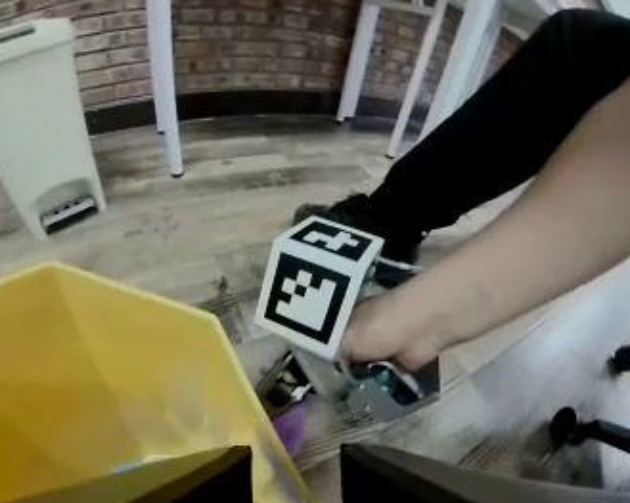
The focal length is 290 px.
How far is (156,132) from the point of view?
918 millimetres

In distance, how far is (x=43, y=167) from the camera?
41.2 cm

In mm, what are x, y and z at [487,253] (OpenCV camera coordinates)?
(112, -2, 176)

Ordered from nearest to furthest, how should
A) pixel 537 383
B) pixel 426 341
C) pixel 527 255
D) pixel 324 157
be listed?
pixel 527 255
pixel 426 341
pixel 537 383
pixel 324 157

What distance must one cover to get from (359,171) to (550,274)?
2.599 feet

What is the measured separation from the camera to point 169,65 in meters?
0.548

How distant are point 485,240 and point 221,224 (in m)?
0.521

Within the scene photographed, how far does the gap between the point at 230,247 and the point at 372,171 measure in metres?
0.567

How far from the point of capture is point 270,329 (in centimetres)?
19.5

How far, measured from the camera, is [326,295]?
0.181 m

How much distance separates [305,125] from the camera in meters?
1.144

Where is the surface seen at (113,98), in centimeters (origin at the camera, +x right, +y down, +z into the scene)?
(-67.9, -56.5, 85.2)

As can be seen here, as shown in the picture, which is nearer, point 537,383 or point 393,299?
point 393,299

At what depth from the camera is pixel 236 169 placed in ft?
2.576

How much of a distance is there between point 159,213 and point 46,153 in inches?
10.17

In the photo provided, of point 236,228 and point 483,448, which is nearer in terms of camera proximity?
point 483,448

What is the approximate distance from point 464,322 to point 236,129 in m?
1.037

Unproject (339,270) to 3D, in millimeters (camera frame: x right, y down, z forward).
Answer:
(15, 12, 178)

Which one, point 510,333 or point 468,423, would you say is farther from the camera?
point 510,333

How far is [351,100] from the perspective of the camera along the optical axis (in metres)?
1.254

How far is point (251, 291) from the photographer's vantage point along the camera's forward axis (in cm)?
48.1

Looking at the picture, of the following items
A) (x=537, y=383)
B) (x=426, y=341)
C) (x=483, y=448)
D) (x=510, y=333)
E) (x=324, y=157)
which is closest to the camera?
(x=426, y=341)

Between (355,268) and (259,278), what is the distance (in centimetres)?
35.5
